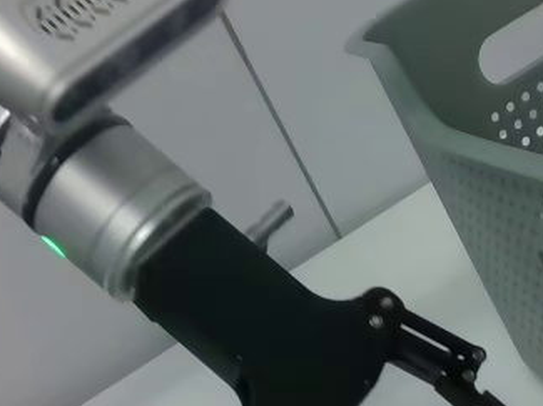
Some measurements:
- Tell me if the spot at column 502, row 89 is farther away than the spot at column 144, row 99. Write 1 for yes and 0 for no.
= 0
- The spot at column 50, row 249 from the spot at column 114, row 182, distance? [cm] Just the number.
= 38.9
- what's the real distance the spot at column 42, row 17 to the spot at column 144, row 99
[cm] Just the number.
= 41.7
- Taking depth into account, what's the distance between the spot at column 441, row 64 and the spot at column 502, row 89? [cm] Just the number.
= 3.6
- How far does the spot at column 42, row 17 lie from the point of view of this shot? [cm] Just the number.
= 32.5
- Which is more close to camera, the spot at column 22, row 234 or the spot at column 114, row 182?
= spot at column 114, row 182
- Say how much deeper the spot at column 50, row 249 sits than the spot at column 441, row 64. [cm] Just the number.
= 25.1
